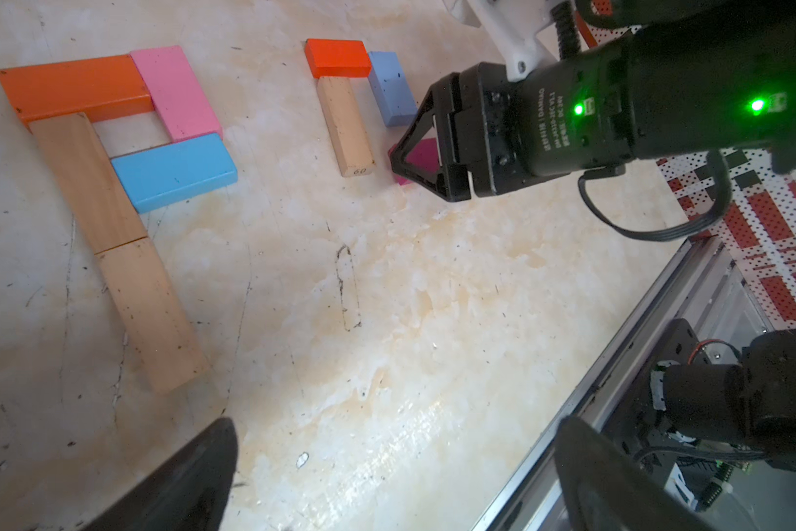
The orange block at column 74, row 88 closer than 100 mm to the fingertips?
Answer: No
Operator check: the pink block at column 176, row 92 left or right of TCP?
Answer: Left
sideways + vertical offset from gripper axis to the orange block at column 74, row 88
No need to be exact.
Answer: Left 178 mm, up 81 mm
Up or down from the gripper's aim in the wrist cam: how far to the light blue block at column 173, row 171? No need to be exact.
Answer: Up 40 mm
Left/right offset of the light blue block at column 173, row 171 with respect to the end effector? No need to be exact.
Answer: Left 130 mm
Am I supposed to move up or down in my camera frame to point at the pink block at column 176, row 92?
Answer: Up
